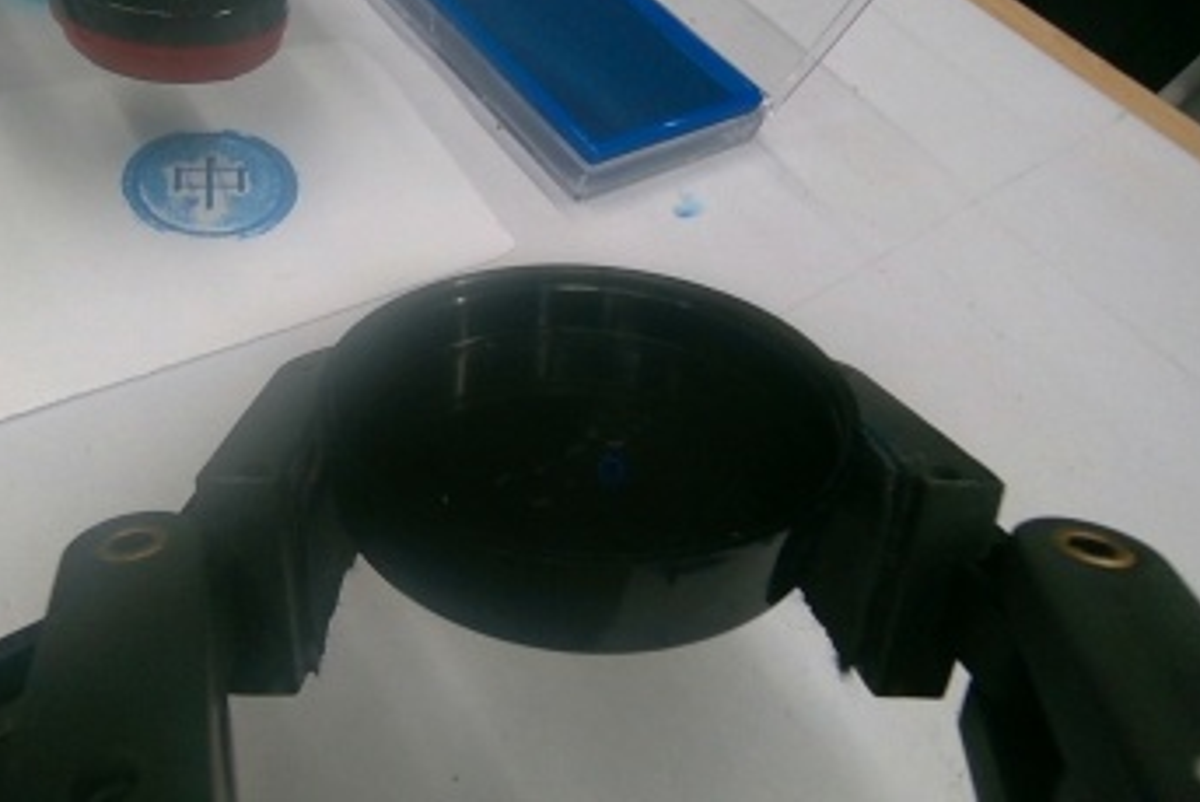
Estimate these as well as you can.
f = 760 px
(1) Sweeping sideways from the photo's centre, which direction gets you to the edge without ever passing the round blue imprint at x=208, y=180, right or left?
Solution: right
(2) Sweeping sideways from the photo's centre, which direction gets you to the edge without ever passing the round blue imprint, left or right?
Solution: right
